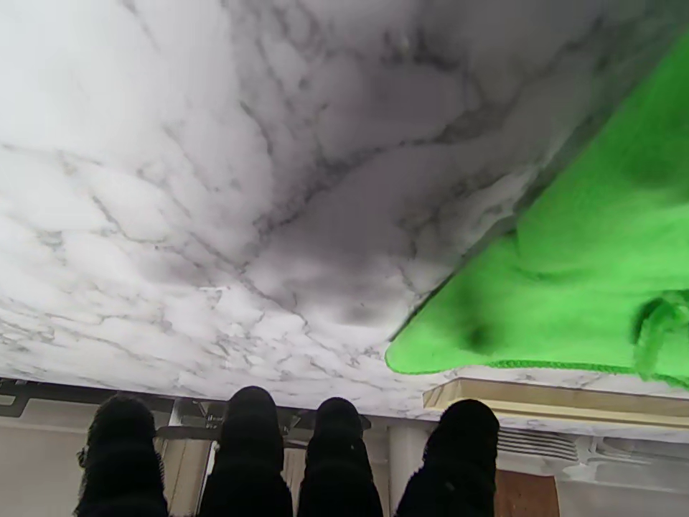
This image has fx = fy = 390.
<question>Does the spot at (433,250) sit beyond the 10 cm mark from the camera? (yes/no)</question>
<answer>Yes</answer>
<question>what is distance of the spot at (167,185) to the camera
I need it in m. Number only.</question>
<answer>0.113</answer>
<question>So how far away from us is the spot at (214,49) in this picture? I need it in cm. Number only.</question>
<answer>7.6</answer>
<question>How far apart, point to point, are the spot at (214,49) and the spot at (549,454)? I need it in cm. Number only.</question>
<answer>70.3</answer>
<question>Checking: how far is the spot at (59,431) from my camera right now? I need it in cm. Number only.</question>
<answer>44.4</answer>
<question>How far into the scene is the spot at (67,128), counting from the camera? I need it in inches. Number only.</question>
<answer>3.7</answer>
